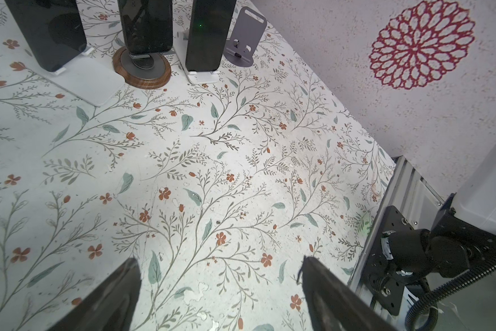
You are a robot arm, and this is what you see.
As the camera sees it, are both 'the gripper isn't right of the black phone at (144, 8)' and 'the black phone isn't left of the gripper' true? No
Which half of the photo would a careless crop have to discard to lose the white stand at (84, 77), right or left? Left
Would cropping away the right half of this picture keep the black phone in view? Yes
